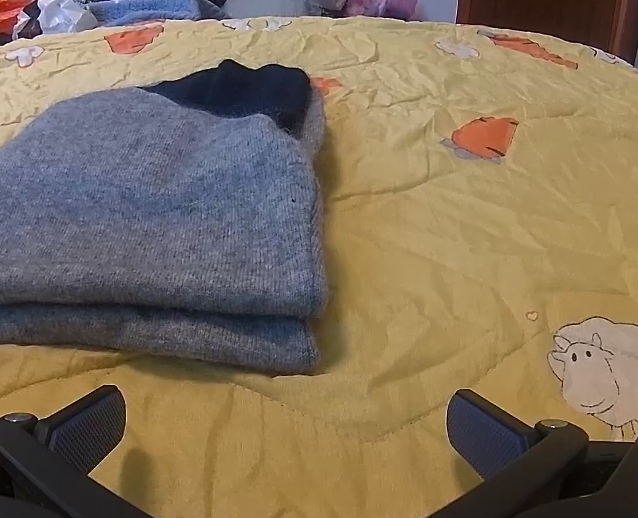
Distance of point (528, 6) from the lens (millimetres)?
Approximately 2065 millimetres.

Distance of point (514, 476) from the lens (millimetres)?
Approximately 70 millimetres.

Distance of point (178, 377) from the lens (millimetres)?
Approximately 179 millimetres.

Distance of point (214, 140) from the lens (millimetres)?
Approximately 252 millimetres.

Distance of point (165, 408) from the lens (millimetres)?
Approximately 167 millimetres.

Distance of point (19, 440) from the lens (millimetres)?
Approximately 72 millimetres.

